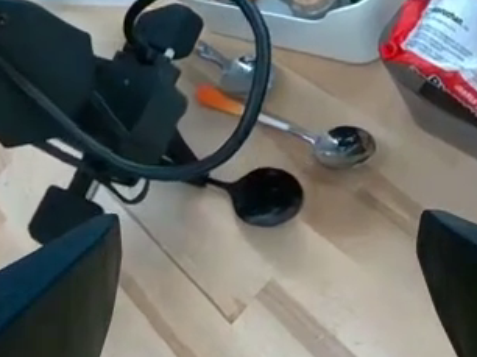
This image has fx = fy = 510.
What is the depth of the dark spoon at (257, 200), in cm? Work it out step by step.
Physical size ≈ 4.3 cm
Endpoints: (252, 171), (262, 226)
Size in the image = √((262 - 252)² + (226 - 171)²) = 56 px
Depth = focal length × physical size / size in the image = 510 × 4.3 / 56 = 39.2 cm
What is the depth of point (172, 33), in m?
0.34
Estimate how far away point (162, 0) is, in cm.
50.7
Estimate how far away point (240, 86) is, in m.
0.41
